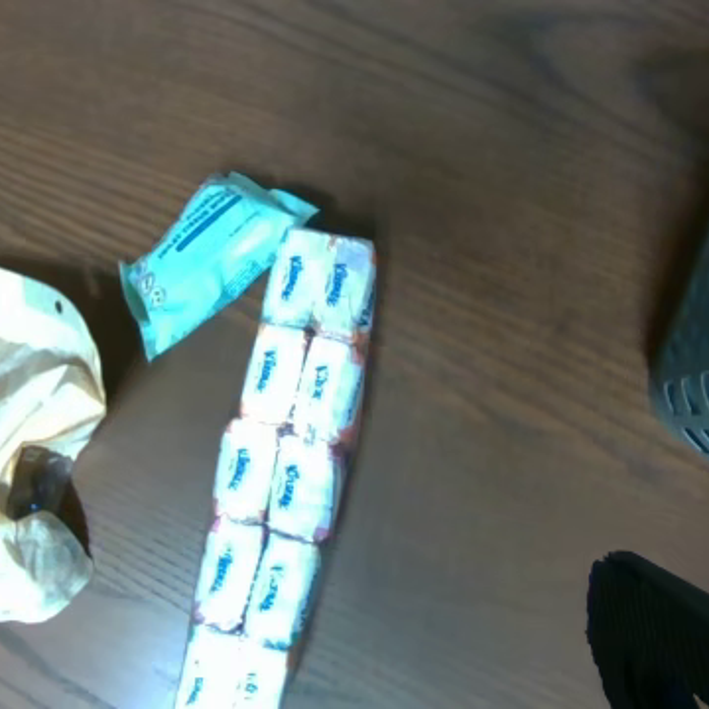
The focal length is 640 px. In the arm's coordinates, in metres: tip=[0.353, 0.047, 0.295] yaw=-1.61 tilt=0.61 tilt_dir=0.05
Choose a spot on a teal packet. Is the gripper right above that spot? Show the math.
Teal packet: at (213, 253)
Where the gripper would land: (305, 488)
Error right in the image ≈ -0.055 m
Error up in the image ≈ 0.134 m
Image right, in the arm's axes = (cos(yaw), sin(yaw)) = (cos(-1.61), sin(-1.61)) = (-0.039, -0.999)
Image up, in the arm's axes = (-sin(yaw), cos(yaw)) = (0.999, -0.039)
Move = error right * image right + error up * image up = -0.055 * (-0.039, -0.999) + 0.134 * (0.999, -0.039) = (0.136, 0.050) m
Target = tip + move = (0.353, 0.047) + (0.136, 0.050) = (0.489, 0.097) m
Distance to move = sqrt(0.136^2 + 0.050^2) = 0.145 m
Lined up (within 0.02 m)? 0.145 >= 0.02, so no
